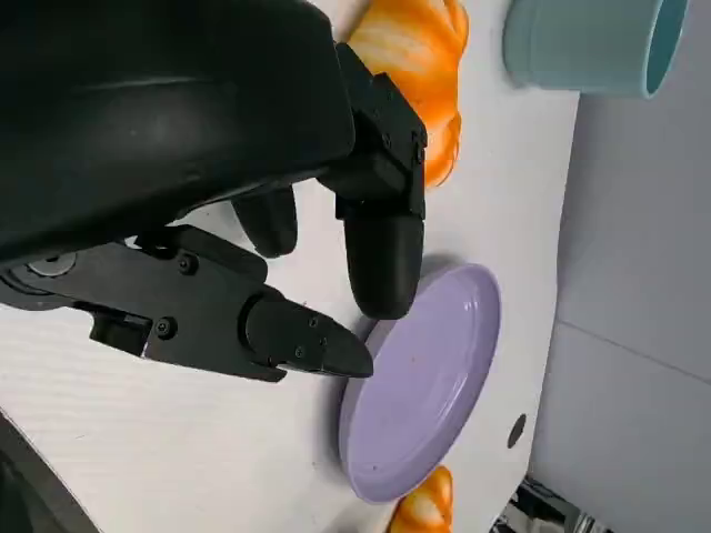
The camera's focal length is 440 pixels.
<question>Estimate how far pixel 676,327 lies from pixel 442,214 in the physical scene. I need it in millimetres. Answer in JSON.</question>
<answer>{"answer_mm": 356}</answer>
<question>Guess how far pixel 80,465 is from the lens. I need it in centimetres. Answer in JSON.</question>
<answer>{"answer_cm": 17.7}</answer>
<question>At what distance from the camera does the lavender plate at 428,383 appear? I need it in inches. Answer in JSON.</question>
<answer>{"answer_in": 14.7}</answer>
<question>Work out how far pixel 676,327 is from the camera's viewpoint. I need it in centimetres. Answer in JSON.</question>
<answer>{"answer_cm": 48.5}</answer>
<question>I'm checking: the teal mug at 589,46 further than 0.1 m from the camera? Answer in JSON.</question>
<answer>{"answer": true}</answer>
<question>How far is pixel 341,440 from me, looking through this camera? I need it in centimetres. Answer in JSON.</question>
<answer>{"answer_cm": 27.7}</answer>
